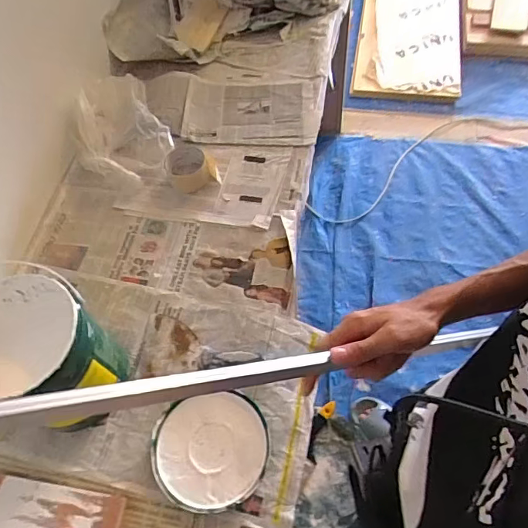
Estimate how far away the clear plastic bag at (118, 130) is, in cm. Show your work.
Edges: (127, 74), (127, 184)
True span ≈ 22.5 cm
Span in the image = 184 − 74 = 110 px
Focal length ≈ 460 px
Distance = focal length × true span / span in the image = 460 × 22.5 / 110 = 94.1 cm
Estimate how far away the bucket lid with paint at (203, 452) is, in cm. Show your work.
Edges: (209, 394), (209, 513)
True span ≈ 17.3 cm
Span in the image = 513 − 394 = 119 px
Distance = focal length × true span / span in the image = 460 × 17.3 / 119 = 66.9 cm
